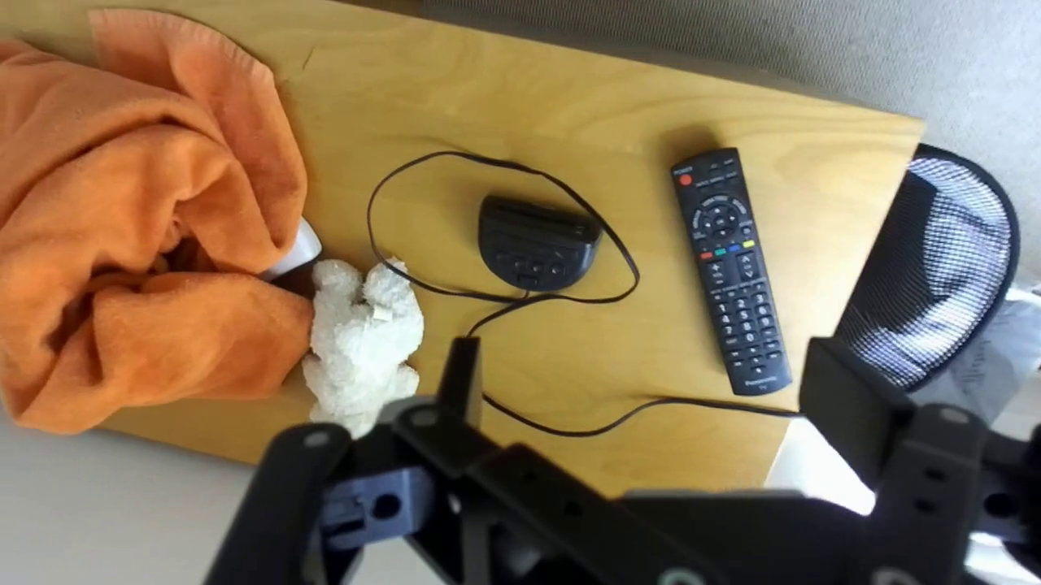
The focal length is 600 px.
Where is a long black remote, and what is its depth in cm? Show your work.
Location: (731, 271)
Opposite edges: (700, 282), (764, 266)
Size in the image = sqrt((764 - 700)^2 + (282 - 266)^2) = 66 px
True size: about 4.8 cm
Depth = focal length * true size / size in the image = 600 * 4.8 / 66 = 43.6 cm
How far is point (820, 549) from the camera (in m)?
0.085
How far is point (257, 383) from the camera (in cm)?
52.7
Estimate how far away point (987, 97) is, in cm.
107.7
